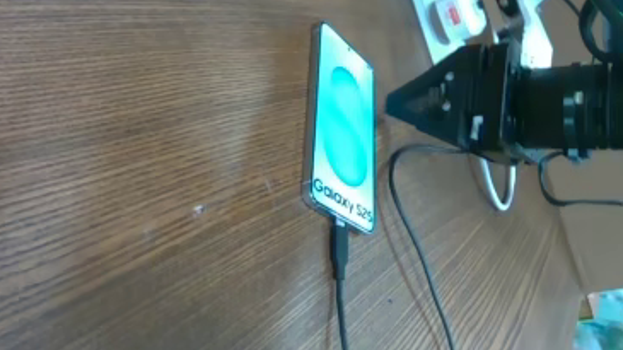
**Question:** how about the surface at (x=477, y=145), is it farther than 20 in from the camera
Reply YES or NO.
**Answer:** NO

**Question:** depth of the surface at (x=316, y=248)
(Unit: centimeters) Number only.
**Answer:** 33.6

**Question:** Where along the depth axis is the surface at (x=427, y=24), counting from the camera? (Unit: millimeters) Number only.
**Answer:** 588

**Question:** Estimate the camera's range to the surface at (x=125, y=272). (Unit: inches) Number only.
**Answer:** 9.1

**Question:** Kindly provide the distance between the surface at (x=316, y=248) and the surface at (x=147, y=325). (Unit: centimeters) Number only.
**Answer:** 12.7

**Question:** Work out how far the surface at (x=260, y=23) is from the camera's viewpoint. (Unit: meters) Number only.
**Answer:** 0.352

